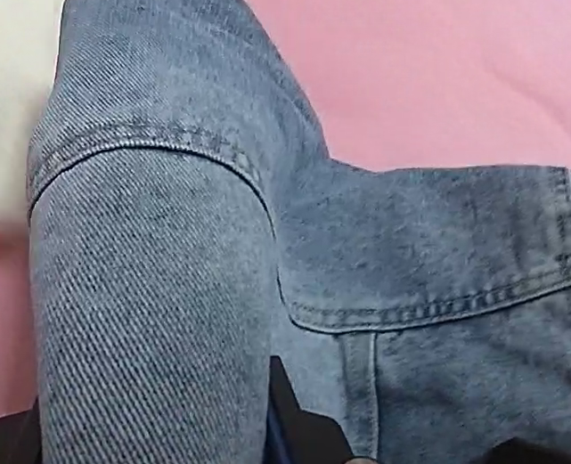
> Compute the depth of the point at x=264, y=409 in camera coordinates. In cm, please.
9.7
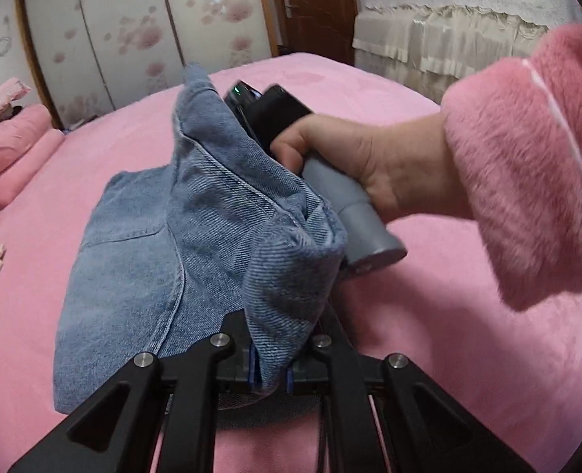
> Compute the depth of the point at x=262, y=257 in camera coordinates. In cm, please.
7.1
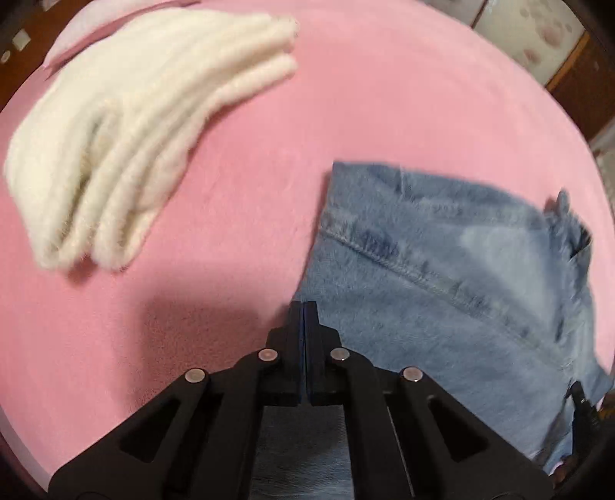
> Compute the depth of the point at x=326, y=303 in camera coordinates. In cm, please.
11.9
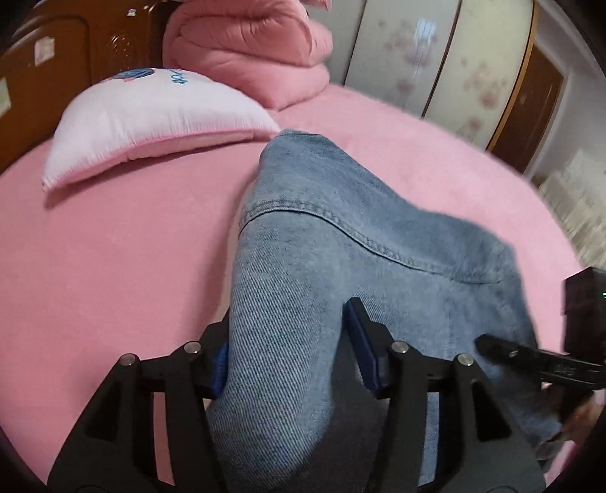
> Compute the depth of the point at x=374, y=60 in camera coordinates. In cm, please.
145.8
